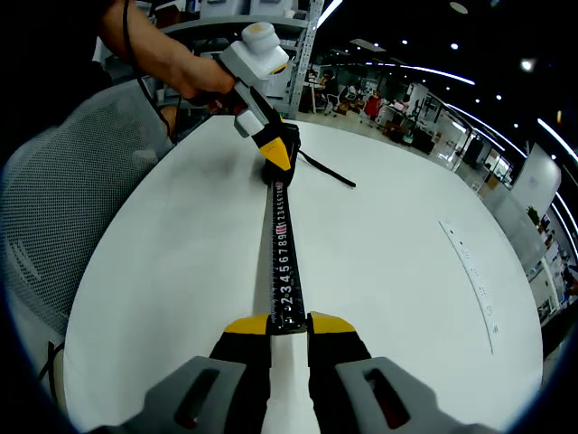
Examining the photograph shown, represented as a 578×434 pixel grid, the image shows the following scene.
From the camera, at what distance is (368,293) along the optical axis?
7.38 inches

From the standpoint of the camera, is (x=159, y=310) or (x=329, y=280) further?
(x=329, y=280)

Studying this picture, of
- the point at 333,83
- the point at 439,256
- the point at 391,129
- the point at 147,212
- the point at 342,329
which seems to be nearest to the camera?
the point at 342,329

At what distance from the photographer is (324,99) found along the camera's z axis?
11.661ft

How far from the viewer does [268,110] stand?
0.242 metres

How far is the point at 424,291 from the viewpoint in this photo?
0.647 feet

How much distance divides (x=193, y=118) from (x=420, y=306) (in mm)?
1830

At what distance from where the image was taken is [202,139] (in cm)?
38.6

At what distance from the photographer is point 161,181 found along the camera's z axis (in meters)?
0.257

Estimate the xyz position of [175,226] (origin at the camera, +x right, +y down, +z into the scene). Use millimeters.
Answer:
(-142, 3, 203)

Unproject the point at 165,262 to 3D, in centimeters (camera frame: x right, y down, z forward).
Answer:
(-13.3, 4.1, 16.7)

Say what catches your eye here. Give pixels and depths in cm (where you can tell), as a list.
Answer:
- mesh chair (63,226)
- blade (284,262): 15.1 cm
- case (292,145): 26.3 cm

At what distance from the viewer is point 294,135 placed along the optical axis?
26.1cm

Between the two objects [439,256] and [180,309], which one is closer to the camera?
[180,309]

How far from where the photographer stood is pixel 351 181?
1.159 ft

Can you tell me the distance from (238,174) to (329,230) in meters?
0.173

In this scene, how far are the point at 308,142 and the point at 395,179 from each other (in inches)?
9.45

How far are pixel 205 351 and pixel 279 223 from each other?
0.140m
